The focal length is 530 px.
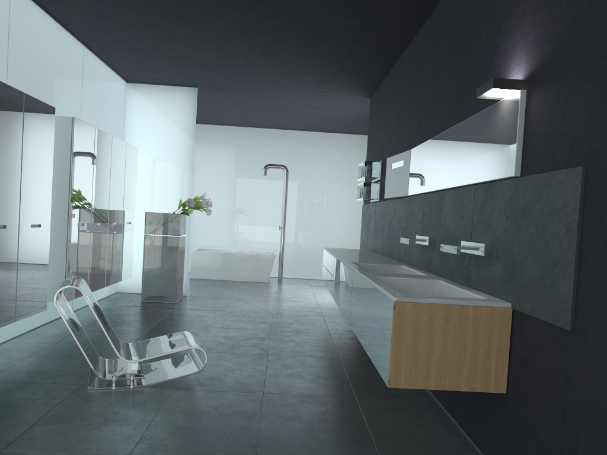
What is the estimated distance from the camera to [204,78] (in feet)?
28.9

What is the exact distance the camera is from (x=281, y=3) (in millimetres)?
5548

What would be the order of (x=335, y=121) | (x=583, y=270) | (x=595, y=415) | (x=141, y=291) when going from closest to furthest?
(x=595, y=415) < (x=583, y=270) < (x=141, y=291) < (x=335, y=121)

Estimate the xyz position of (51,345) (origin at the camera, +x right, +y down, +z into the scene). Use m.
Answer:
(-2.73, 1.15, 5.70)

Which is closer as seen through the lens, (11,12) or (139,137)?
(11,12)

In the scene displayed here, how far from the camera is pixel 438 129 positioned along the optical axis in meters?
5.06

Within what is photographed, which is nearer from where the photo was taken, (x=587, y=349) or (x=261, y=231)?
(x=587, y=349)

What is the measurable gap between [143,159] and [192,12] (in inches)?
158

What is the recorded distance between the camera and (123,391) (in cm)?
438

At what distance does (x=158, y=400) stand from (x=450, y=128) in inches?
132

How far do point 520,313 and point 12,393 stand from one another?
3.83 meters

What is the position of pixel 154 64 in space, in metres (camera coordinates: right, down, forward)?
(-2.31, -2.71, 8.15)

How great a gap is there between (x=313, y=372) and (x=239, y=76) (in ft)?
17.3

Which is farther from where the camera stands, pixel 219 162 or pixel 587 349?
pixel 219 162

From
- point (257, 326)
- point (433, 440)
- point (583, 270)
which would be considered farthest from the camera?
point (257, 326)

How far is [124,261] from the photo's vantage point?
8.56 m

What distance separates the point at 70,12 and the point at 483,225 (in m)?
5.35

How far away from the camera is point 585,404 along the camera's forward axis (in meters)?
2.42

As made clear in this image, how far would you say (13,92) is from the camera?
4.83 meters

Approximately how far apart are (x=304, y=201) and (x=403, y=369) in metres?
10.4

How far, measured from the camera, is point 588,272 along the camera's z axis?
2466 mm

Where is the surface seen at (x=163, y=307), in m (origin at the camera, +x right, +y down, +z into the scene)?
(-2.23, 1.08, 8.35)

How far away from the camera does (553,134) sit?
2868 mm
